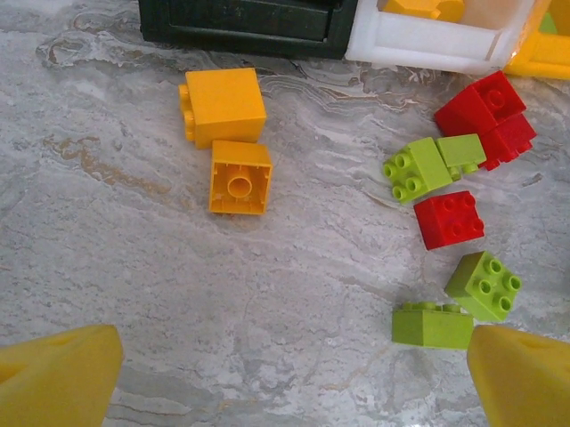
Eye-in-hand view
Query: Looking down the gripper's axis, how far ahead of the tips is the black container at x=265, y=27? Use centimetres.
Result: Close to 15.9 centimetres.
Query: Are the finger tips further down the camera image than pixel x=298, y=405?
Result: No.
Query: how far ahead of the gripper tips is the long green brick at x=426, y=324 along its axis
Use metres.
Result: Still 0.072 metres.
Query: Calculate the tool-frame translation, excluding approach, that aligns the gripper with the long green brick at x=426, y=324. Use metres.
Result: Move 0.070 metres right and 0.059 metres down.
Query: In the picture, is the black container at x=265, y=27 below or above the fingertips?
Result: In the picture, the black container at x=265, y=27 is above the fingertips.
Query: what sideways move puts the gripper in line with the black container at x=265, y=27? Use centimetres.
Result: I'd say 1.7 centimetres left.
